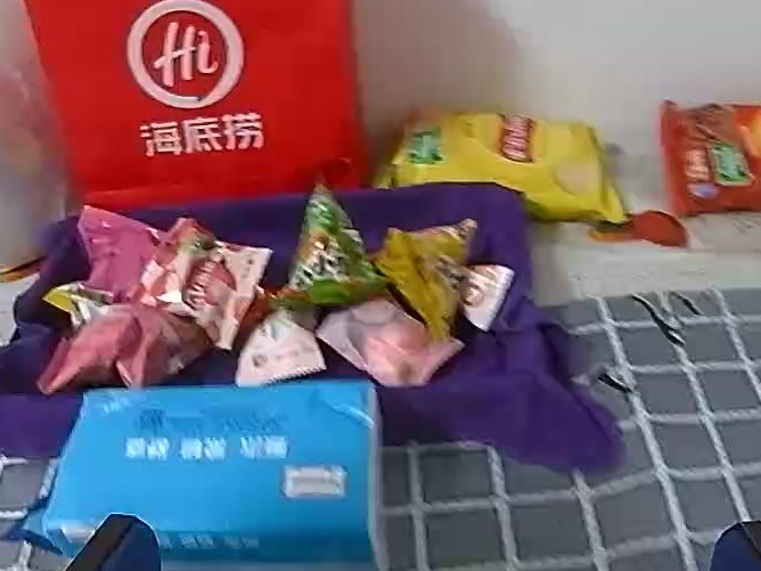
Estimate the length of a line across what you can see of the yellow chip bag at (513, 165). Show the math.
True size ≈ 16.8 cm
Edges: (395, 152), (607, 176)
Size in the image = √((607 - 395)² + (176 - 152)²) = 213 px
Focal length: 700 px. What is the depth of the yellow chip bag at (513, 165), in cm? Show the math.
Distance = focal length · true size / size in the image = 700 · 16.8 / 213 = 55.2 cm
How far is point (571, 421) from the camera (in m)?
0.361
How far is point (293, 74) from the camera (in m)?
0.455
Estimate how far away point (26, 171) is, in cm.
48.5
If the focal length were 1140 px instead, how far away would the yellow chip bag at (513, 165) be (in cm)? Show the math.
Distance = focal length · true size / size in the image = 1140 · 16.8 / 213 = 89.9 cm
